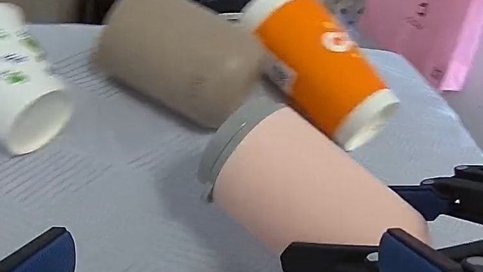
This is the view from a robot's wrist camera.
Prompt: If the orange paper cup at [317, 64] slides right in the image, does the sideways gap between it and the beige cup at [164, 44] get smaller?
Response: No

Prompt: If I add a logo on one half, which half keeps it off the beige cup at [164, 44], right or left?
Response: Right

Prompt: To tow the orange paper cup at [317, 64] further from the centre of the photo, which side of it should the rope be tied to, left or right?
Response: Right

